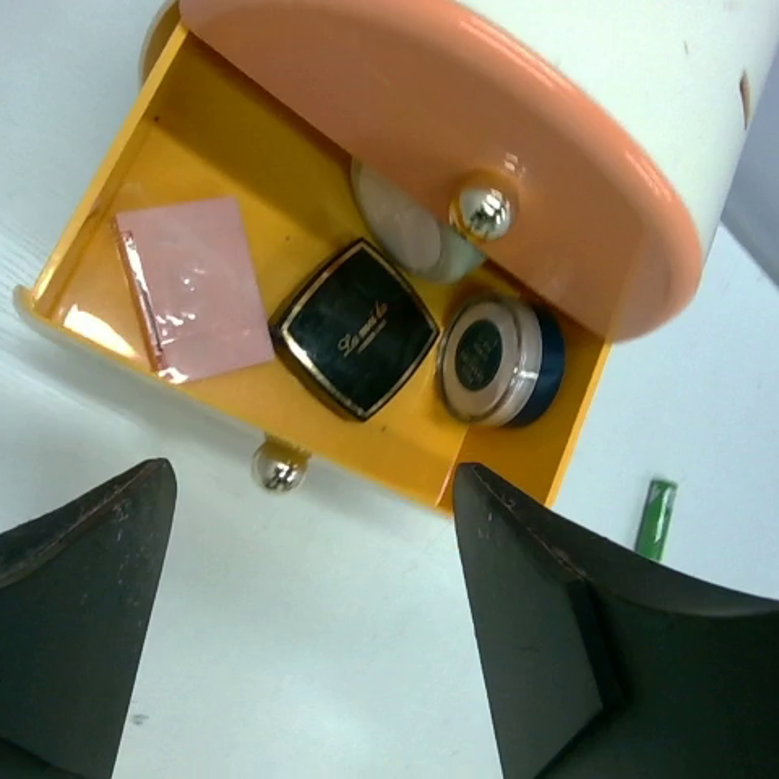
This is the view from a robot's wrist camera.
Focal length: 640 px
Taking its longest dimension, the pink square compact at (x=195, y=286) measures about 7 centimeters.
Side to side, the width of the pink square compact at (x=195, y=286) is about 5 centimeters.
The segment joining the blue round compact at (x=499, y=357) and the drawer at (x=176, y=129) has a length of 17 centimeters.
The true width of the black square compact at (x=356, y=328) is 7 centimeters.
